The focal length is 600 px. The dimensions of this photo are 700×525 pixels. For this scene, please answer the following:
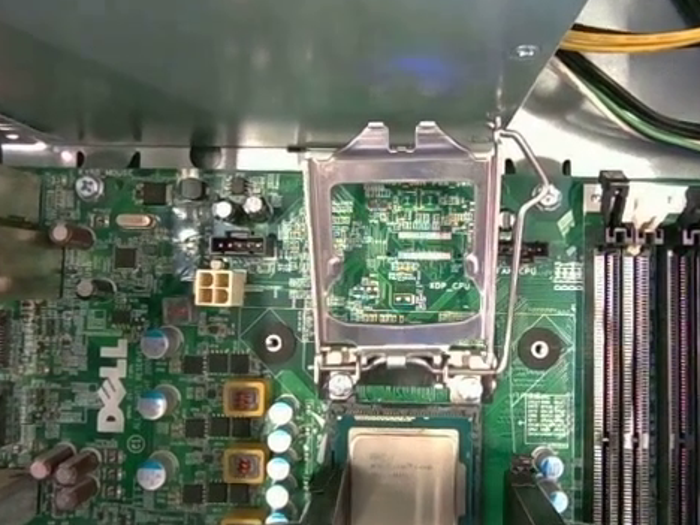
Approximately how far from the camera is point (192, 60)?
11.5cm

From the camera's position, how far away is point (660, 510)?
0.515 ft

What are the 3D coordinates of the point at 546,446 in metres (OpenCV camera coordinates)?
(0.055, 0.052, 0.163)

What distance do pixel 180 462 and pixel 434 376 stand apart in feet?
0.25

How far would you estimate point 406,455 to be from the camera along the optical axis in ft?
0.53

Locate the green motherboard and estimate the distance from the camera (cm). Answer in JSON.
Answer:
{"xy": [181, 385], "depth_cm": 17.3}

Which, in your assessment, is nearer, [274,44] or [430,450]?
[274,44]

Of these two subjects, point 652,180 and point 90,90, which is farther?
point 652,180

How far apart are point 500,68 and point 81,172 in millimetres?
127

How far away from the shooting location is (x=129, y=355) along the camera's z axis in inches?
6.89

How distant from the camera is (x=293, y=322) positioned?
6.74 inches

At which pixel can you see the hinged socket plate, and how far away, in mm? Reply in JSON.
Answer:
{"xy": [401, 250], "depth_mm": 170}

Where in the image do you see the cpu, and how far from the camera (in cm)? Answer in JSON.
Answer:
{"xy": [404, 489], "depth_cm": 16.2}

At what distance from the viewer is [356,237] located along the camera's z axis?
17.1 cm

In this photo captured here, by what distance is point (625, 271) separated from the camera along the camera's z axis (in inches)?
6.27

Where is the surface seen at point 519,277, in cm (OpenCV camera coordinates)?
(4.8, 0.4, 16.6)

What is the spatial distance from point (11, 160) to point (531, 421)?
0.17 m

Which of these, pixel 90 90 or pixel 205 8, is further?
pixel 90 90

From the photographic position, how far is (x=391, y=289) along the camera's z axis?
0.17 metres

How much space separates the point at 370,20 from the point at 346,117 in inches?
2.19
